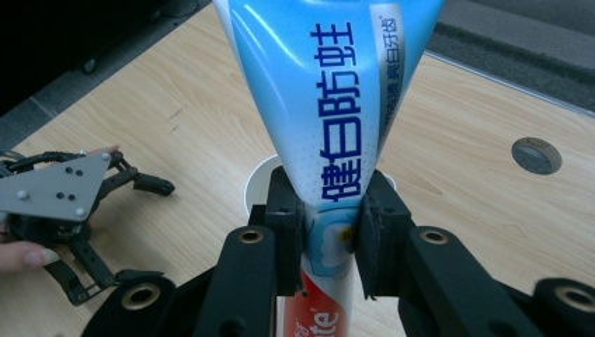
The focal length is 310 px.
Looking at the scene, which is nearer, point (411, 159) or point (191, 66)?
point (411, 159)

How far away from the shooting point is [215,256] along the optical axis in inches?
12.33

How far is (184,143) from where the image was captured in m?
0.39

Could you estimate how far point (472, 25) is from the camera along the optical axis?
129.3 cm

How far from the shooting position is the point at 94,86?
1386mm

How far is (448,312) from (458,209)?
0.30 metres

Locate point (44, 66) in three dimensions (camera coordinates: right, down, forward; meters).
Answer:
(-1.016, -0.414, 1.218)

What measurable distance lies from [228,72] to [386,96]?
415mm

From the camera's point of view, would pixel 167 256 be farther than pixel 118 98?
No

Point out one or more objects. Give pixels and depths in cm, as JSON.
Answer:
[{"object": "small round grommet", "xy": [536, 155], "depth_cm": 33.9}]

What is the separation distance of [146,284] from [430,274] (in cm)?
5.7

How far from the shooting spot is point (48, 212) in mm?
218

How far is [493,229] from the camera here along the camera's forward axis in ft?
0.99

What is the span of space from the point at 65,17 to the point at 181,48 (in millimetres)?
1068

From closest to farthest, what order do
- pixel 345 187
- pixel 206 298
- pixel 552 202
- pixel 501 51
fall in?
1. pixel 206 298
2. pixel 345 187
3. pixel 552 202
4. pixel 501 51

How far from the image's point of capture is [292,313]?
106mm

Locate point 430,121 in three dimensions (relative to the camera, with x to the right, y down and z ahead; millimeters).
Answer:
(164, -59, 372)

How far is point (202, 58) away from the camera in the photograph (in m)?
0.47
